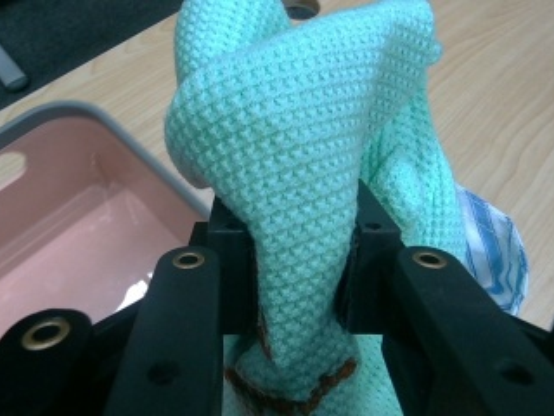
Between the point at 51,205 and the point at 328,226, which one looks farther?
the point at 51,205

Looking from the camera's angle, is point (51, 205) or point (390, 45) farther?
point (51, 205)

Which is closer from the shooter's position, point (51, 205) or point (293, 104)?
point (293, 104)

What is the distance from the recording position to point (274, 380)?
8.3cm

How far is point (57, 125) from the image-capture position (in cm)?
25.0

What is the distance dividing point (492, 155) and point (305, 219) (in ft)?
1.104

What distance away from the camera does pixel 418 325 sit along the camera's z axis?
0.065 metres

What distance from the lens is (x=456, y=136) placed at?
0.360 m

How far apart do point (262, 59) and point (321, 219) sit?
35mm

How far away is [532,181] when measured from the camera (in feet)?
1.119

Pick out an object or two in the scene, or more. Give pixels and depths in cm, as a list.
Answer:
- mint-green waffle cloth [302, 163]: 7.9 cm
- pink tub [25, 252]: 27.9 cm

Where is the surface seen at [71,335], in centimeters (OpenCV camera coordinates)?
(-3.3, 2.1, 5.9)

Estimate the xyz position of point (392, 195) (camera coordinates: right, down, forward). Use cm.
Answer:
(3.3, -0.4, 10.8)

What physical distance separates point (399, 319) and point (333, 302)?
1.5 centimetres

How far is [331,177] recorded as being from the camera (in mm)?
81

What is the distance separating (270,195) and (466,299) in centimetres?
4.1

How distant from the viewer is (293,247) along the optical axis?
3.19 inches

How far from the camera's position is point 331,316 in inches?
3.41
